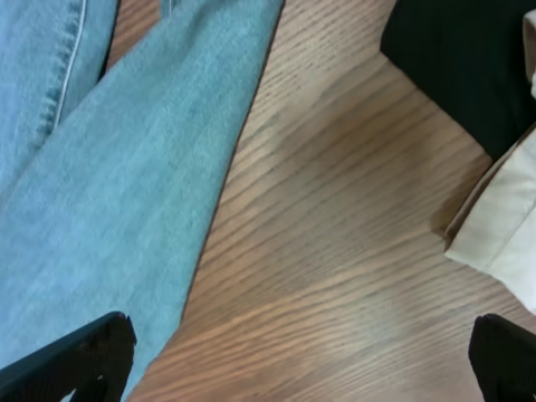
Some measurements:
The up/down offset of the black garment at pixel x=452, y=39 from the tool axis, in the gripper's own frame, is 6.9 centimeters up.
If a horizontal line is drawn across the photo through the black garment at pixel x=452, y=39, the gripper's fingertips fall below it.
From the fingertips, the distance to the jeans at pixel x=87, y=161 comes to 23.1 centimeters.
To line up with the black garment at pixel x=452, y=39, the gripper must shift right.
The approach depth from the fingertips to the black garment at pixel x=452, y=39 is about 15.5 centimeters.
